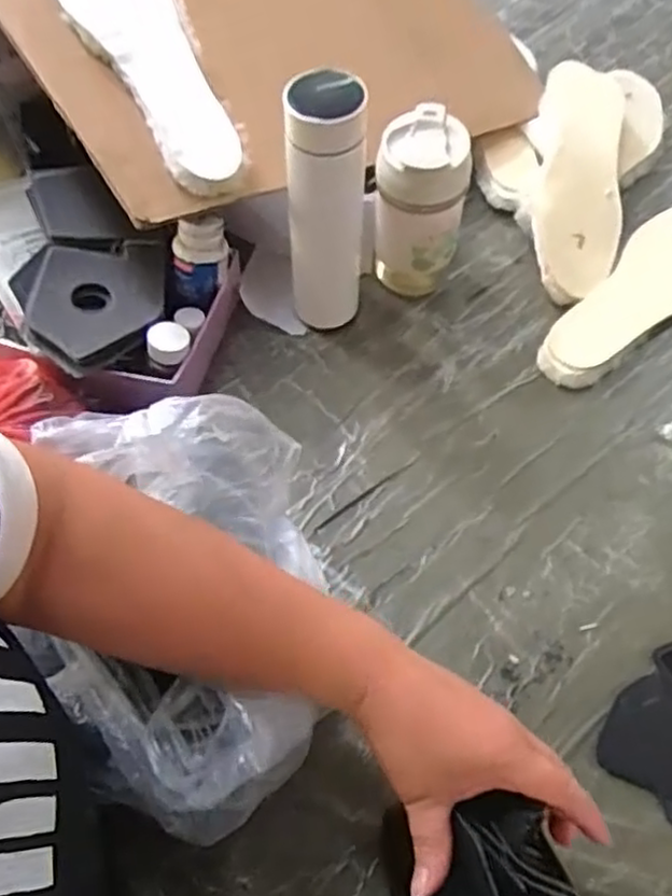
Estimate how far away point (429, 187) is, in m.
0.674
